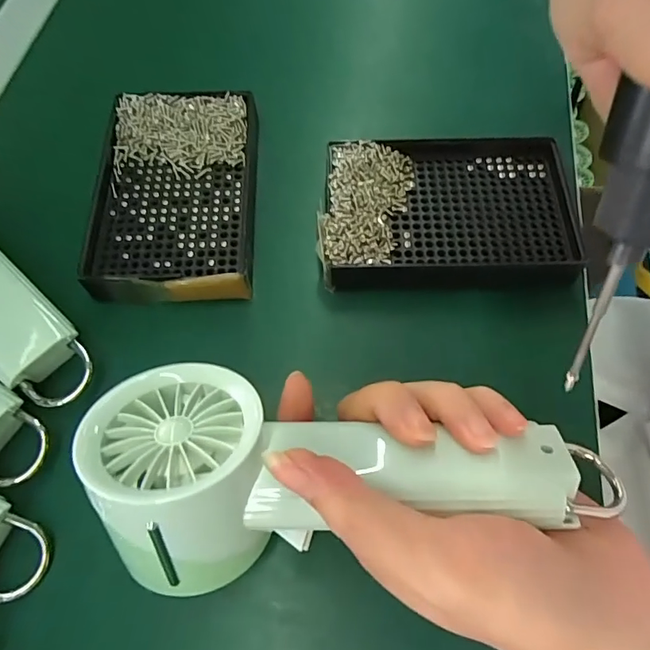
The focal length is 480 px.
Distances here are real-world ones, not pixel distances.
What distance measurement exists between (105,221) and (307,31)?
1.426 ft

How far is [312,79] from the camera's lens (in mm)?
643

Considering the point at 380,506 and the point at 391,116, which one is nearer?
the point at 380,506

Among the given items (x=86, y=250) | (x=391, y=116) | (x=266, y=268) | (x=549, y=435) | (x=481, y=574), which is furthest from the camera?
(x=266, y=268)

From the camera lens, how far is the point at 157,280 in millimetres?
252

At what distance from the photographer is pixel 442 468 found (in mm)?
174

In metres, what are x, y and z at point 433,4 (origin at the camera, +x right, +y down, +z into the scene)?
(0.129, -0.381, 0.569)

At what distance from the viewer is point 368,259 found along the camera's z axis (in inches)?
10.14

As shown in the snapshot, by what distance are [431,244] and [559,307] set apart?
8.6cm

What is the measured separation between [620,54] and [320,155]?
0.66m

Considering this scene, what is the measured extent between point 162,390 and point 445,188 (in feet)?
0.65

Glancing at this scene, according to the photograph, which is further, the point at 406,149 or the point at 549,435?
the point at 406,149

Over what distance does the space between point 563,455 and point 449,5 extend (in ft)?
1.94

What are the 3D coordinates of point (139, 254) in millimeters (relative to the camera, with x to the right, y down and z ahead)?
(-104, -40, 269)

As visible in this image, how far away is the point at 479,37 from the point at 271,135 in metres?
0.30

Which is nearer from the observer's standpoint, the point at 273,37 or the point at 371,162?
the point at 371,162

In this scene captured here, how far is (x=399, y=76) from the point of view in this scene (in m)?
0.66

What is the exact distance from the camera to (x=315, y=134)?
0.71 m

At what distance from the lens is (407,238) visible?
0.891 feet

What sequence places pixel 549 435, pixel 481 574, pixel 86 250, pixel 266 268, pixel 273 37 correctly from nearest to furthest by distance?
pixel 481 574 < pixel 549 435 < pixel 86 250 < pixel 273 37 < pixel 266 268

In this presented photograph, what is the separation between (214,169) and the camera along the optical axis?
295mm

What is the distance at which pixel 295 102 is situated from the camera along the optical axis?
2.184ft

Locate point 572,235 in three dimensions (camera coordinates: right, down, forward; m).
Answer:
(0.139, -0.050, 0.270)
